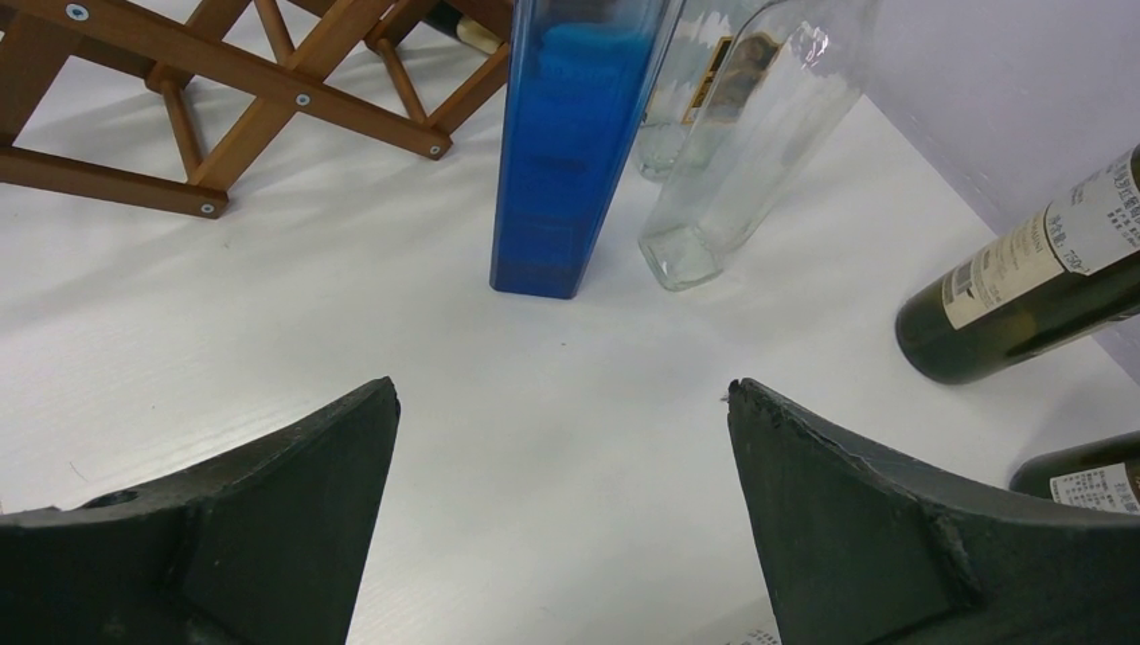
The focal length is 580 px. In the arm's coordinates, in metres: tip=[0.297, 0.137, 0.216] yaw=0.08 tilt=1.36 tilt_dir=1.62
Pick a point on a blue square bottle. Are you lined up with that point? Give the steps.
Blue square bottle: pixel (592, 43)
Where the gripper would land if it went straight down: (498, 514)
Error right in the image ≈ 0.011 m
Error up in the image ≈ 0.139 m
Image right, in the arm's axes = (cos(yaw), sin(yaw)) = (cos(0.08), sin(0.08)) = (0.997, 0.080)
Image up, in the arm's axes = (-sin(yaw), cos(yaw)) = (-0.080, 0.997)
Move = error right · image right + error up · image up = 0.011 · (0.997, 0.080) + 0.139 · (-0.080, 0.997) = (0.000, 0.139) m
Target = tip + move = (0.297, 0.137) + (0.000, 0.139) = (0.297, 0.276) m
Distance to move = √(0.000² + 0.139²) = 0.139 m
Lined up (within 0.02 m)? 0.139 ≥ 0.02, so no
